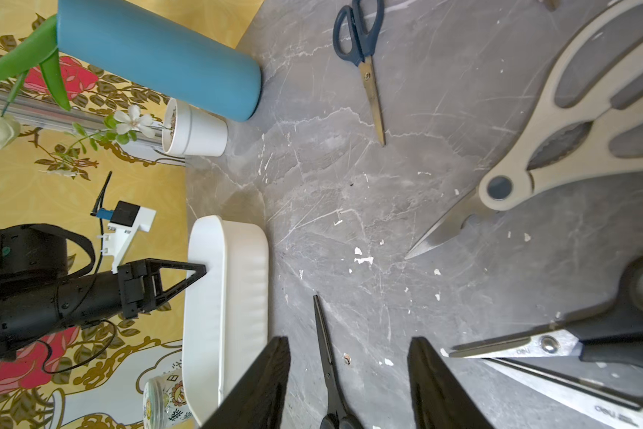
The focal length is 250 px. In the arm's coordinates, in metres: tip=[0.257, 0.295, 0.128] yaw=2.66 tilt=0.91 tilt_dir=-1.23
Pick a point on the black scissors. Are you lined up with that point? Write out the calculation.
Black scissors: at (638, 333)
Spot straight below the gripper: (460, 295)
Gap right in the image ~ 0.085 m
Gap up in the image ~ -0.005 m
Image right, in the arm's axes = (cos(yaw), sin(yaw)) = (cos(2.66), sin(2.66)) = (-0.886, 0.463)
Image up, in the arm's axes = (-sin(yaw), cos(yaw)) = (-0.463, -0.886)
Move = gap right * image right + gap up * image up = 0.085 * (-0.886, 0.463) + (-0.005) * (-0.463, -0.886) = (-0.073, 0.044) m
Target = tip + move = (0.257, 0.295) + (-0.073, 0.044) = (0.184, 0.339) m
Distance to move = sqrt((-0.073)**2 + 0.044**2) = 0.085 m
Lined up (within 0.02 m)? 0.085 >= 0.02, so no
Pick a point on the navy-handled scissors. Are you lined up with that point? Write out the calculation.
Navy-handled scissors: at (359, 56)
Spot straight below the gripper: (460, 295)
Gap right in the image ~ -0.088 m
Gap up in the image ~ 0.211 m
Image right, in the arm's axes = (cos(yaw), sin(yaw)) = (cos(2.66), sin(2.66)) = (-0.886, 0.463)
Image up, in the arm's axes = (-sin(yaw), cos(yaw)) = (-0.463, -0.886)
Move = gap right * image right + gap up * image up = -0.088 * (-0.886, 0.463) + 0.211 * (-0.463, -0.886) = (-0.020, -0.228) m
Target = tip + move = (0.257, 0.295) + (-0.020, -0.228) = (0.237, 0.067) m
Distance to move = sqrt((-0.020)**2 + (-0.228)**2) = 0.229 m
Lined up (within 0.02 m)? 0.229 >= 0.02, so no
